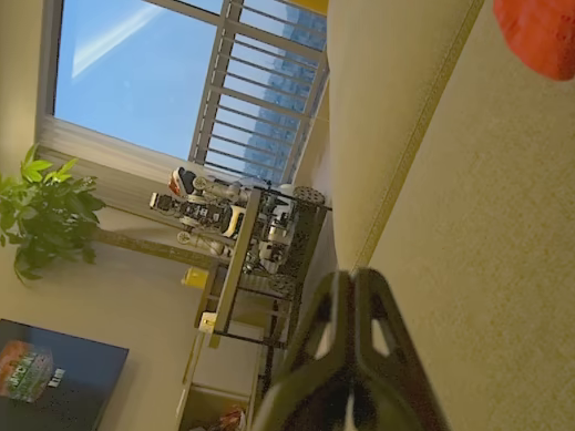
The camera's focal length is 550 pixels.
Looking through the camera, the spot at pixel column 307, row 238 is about 3208 mm away.
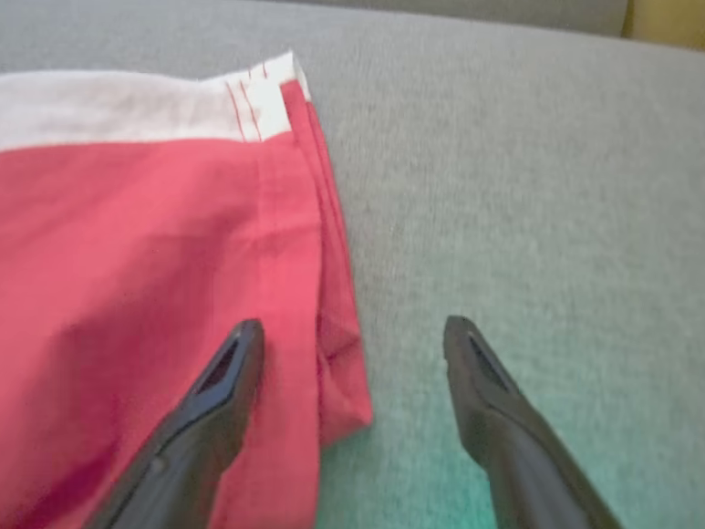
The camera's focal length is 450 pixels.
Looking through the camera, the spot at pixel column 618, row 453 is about 114 mm away.
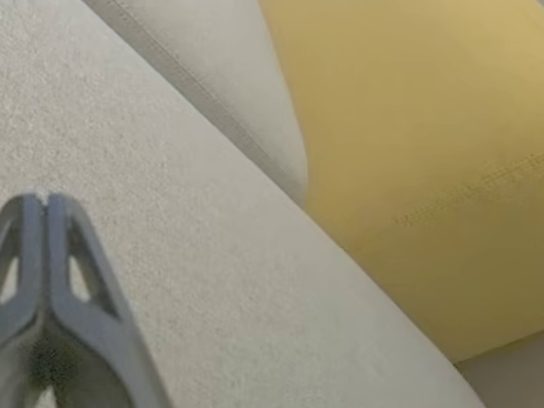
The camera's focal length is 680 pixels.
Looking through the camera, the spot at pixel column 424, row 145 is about 923 mm away.
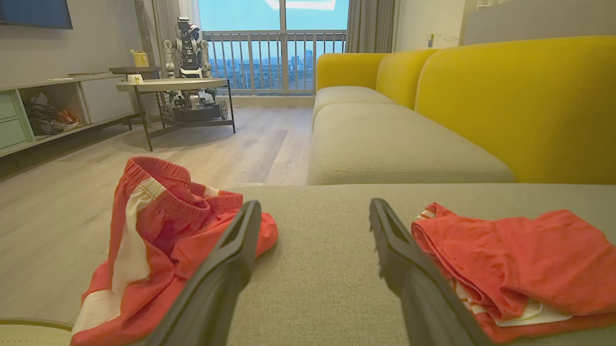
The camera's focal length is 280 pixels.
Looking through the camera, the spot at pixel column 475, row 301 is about 248 mm away.
